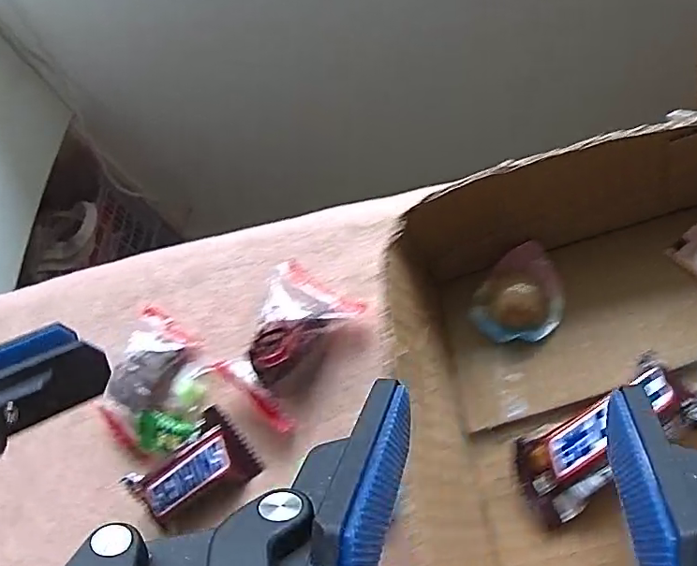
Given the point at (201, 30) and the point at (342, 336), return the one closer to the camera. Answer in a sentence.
Pretty sure it's the point at (342, 336).
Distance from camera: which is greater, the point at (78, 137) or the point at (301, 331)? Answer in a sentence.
It's the point at (78, 137).
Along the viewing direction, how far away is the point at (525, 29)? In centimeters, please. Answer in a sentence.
The camera is 69.5 centimetres from the point at (525, 29).
